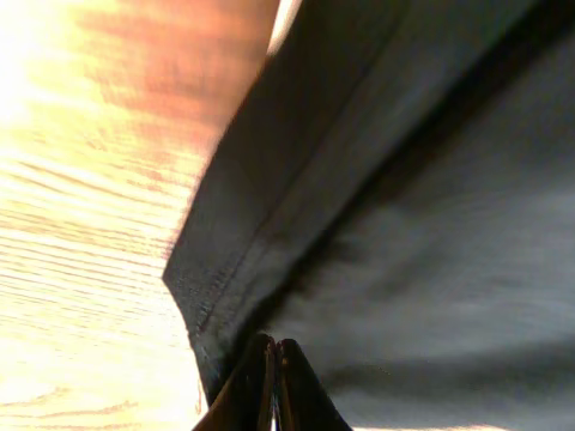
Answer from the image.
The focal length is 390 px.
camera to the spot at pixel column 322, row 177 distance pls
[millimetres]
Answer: It's about 103 millimeters away.
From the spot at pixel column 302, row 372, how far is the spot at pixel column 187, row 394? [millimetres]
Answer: My estimate is 108 millimeters.
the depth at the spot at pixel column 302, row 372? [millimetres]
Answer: Somewhere near 72 millimeters.
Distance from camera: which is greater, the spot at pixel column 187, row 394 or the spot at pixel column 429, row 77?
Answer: The farther one is the spot at pixel column 187, row 394.
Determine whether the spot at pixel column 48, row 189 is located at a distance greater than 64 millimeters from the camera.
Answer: yes
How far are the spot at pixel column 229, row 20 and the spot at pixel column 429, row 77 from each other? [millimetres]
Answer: Estimated: 46 millimeters.
